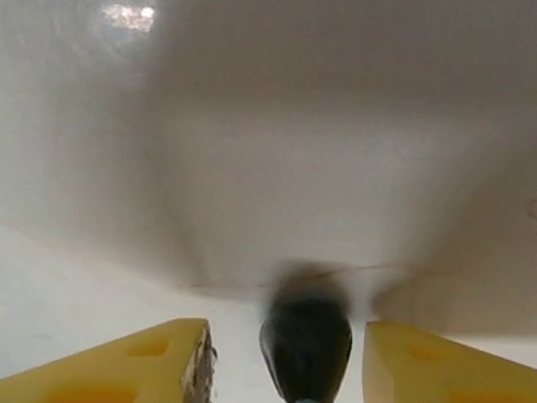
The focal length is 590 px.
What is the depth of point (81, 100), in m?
0.071
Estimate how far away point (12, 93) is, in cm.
7.2
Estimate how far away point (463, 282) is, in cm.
8.2
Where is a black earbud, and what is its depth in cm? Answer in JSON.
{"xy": [308, 352], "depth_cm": 8.7}
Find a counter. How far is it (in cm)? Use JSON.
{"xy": [282, 2], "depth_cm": 5.6}
